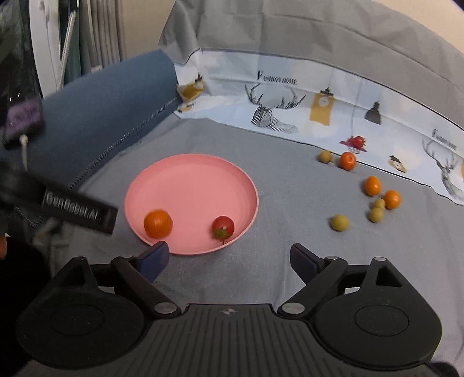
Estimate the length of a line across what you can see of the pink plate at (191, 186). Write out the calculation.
True size ≈ 19.9 cm
Edges: (123, 204), (258, 204)
Size in pixels = 258 - 123 = 135 px
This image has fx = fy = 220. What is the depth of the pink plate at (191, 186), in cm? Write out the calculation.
Depth = focal length * true size / size in pixels = 220 * 19.9 / 135 = 32.4 cm
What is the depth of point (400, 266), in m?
0.262
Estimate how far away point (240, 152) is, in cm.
44.8
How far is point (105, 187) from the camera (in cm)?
33.7
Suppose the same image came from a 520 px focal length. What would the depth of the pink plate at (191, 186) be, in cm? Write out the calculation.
Depth = focal length * true size / size in pixels = 520 * 19.9 / 135 = 76.7 cm
